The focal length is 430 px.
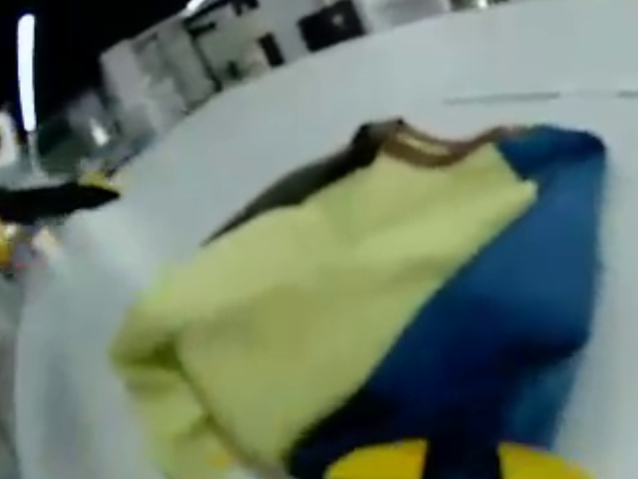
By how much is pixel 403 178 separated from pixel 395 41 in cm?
72.6

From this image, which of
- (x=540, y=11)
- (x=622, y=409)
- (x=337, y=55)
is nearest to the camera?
(x=622, y=409)

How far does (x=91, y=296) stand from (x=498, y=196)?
523mm

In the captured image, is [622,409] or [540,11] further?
[540,11]

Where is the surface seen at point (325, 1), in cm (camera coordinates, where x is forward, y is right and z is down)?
(248.1, -6.1, -155.3)

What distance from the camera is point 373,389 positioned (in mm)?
139

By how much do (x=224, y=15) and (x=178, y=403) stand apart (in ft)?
20.318

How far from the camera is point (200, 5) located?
5.457 metres

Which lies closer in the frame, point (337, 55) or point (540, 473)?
point (540, 473)

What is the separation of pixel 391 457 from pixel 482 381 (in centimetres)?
4.4

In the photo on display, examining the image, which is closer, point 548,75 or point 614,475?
point 614,475

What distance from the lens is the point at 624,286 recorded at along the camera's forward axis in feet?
0.482

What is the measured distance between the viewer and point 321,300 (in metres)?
0.183

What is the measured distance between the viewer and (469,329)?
129 mm

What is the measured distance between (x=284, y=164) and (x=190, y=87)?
241.17 inches

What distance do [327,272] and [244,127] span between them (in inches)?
27.10

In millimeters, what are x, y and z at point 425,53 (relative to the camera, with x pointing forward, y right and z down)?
(664, 167, -324)

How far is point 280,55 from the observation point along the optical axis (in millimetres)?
3254

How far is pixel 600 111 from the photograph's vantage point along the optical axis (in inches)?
10.48

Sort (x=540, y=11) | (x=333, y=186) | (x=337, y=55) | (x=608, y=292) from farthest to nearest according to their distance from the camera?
(x=337, y=55), (x=540, y=11), (x=333, y=186), (x=608, y=292)

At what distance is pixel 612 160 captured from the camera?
21.5cm

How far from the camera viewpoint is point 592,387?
0.407 ft

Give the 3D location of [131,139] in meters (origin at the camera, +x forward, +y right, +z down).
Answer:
(5.532, -2.766, -1.364)
